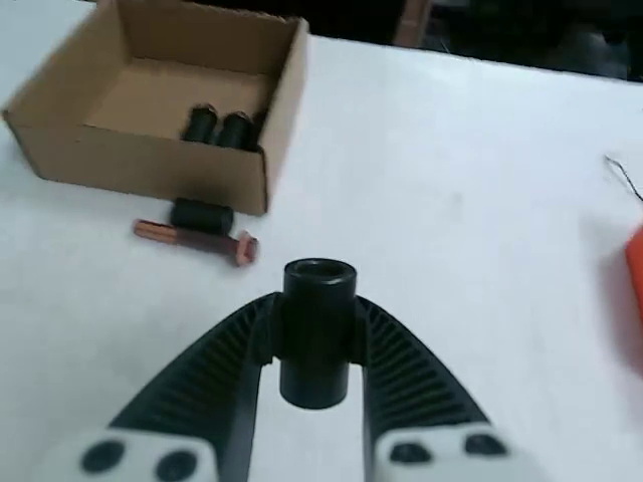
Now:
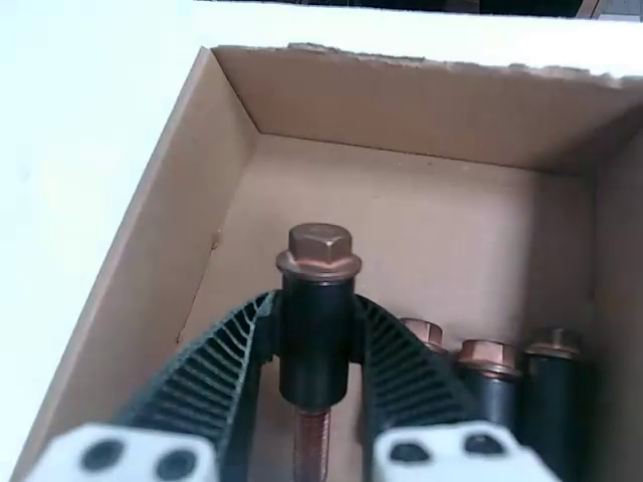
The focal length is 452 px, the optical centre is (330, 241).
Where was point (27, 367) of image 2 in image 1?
out of view
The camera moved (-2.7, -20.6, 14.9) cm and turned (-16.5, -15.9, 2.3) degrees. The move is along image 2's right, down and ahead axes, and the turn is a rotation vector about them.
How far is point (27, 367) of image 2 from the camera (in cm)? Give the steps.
In image 1: out of view, so can't triangulate
Depth ≈ 18.5 cm
